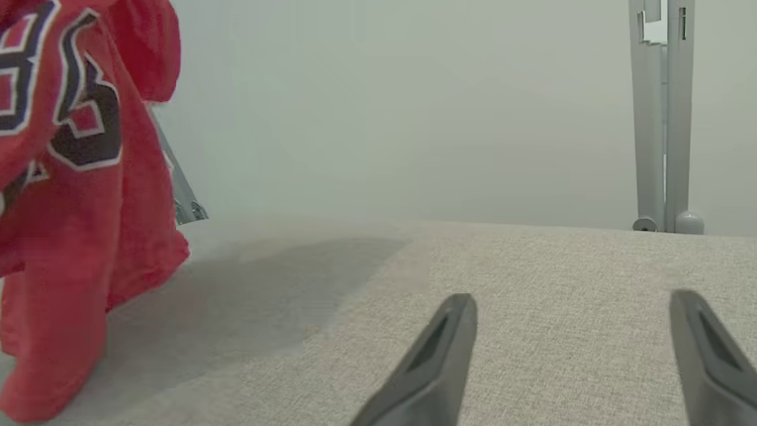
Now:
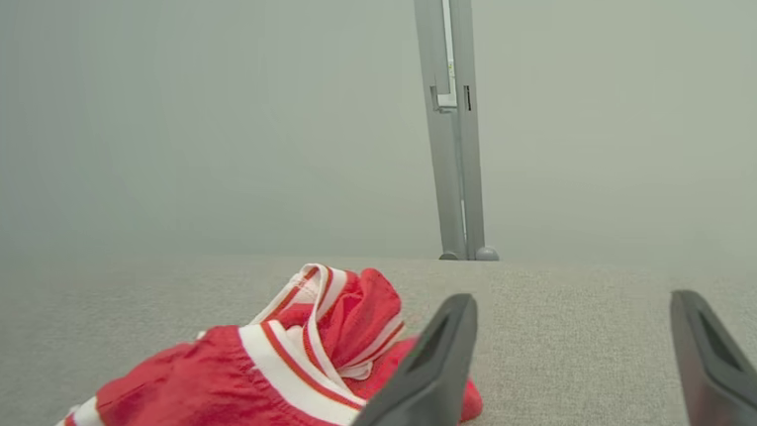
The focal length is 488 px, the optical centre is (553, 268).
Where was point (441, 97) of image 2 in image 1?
[649, 26]
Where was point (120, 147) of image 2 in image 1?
[323, 105]
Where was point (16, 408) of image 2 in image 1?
[198, 406]
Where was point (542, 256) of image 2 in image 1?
out of view
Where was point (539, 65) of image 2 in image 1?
out of view
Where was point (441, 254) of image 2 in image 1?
[636, 219]
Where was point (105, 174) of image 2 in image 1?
[311, 134]
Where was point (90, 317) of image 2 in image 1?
[284, 291]
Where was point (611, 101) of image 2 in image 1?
out of view
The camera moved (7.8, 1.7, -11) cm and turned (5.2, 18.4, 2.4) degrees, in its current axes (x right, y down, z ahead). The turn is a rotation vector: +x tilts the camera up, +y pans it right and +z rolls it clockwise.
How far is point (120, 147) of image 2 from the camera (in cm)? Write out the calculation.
Match in image 1: (323, 105)
Lens distortion: too large to triangulate
Depth by eye: about 77.1 cm
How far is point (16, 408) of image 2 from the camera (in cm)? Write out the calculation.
Match in image 1: (198, 406)
Lens distortion: too large to triangulate
Depth by eye: about 28.7 cm
